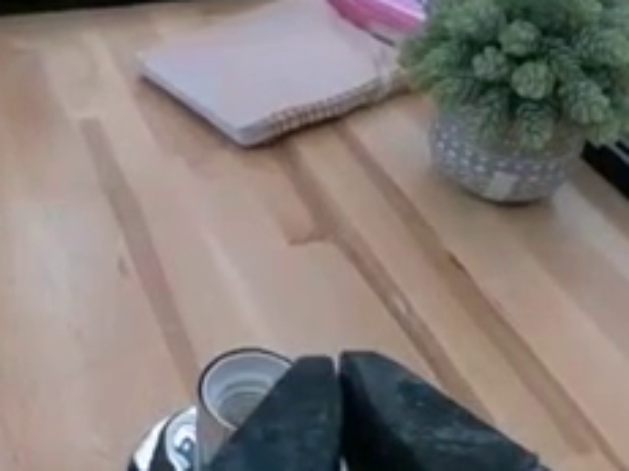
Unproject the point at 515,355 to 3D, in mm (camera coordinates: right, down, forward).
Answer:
(101, 61, 456)

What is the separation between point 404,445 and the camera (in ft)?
0.27

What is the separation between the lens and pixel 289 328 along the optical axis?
0.45 meters

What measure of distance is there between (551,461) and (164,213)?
0.813 ft

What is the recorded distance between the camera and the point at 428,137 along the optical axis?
0.56 metres

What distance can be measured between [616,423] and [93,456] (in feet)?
0.80

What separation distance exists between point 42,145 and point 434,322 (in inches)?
10.43

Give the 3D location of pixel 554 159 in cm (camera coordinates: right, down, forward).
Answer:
(13.7, -4.3, 52.3)

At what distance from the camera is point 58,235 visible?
48.3 centimetres

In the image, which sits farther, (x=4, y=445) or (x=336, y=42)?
(x=336, y=42)

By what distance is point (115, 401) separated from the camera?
398 mm

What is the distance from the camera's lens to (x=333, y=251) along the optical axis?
0.50 m

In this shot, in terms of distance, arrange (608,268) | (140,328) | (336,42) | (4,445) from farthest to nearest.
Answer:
1. (336,42)
2. (608,268)
3. (140,328)
4. (4,445)

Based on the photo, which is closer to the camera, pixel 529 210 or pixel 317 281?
pixel 317 281

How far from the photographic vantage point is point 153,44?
0.67 metres

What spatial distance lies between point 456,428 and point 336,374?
1.9cm

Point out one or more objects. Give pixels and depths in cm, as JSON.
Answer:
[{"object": "plant", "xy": [535, 42], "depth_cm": 48.7}]

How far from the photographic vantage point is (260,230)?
1.674 ft
